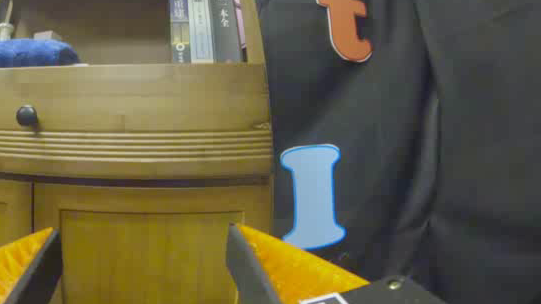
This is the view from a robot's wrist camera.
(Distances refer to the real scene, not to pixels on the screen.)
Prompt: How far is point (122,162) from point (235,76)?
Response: 17.4 cm

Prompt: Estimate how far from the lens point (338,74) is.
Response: 92.7 cm

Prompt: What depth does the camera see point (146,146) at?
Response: 32.6 cm

